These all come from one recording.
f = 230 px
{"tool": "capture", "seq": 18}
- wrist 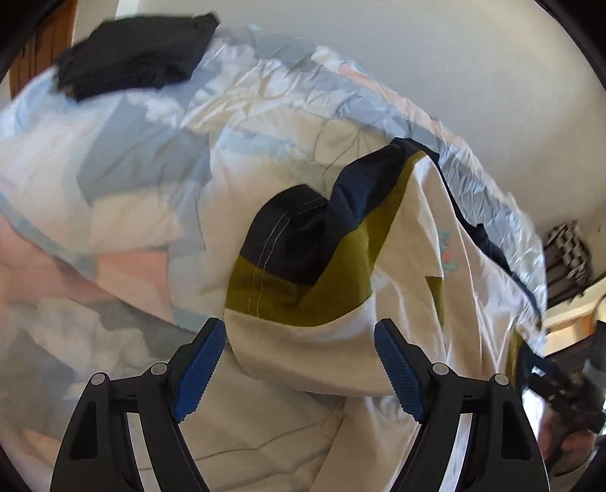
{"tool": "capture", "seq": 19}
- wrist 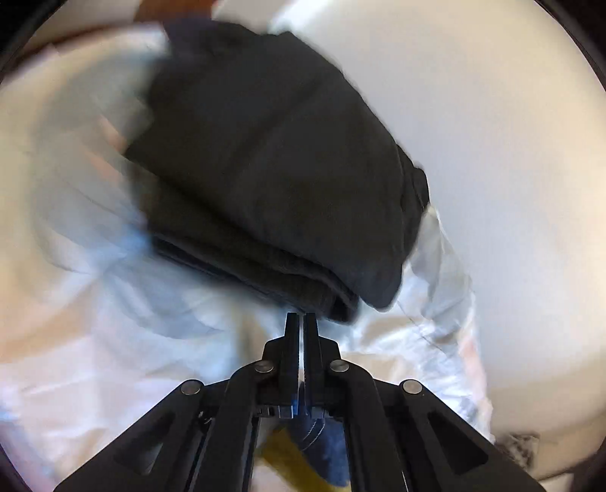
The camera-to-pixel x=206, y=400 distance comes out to 0.056m.
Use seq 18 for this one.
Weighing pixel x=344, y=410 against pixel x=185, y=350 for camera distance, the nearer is pixel x=185, y=350.
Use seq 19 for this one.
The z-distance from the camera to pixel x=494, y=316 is 0.613m.
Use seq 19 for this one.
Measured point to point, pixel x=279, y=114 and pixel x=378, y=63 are 0.541m apart.
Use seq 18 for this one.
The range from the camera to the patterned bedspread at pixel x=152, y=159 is 0.170m.
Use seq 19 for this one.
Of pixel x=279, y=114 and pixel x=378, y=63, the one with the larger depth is pixel x=378, y=63.
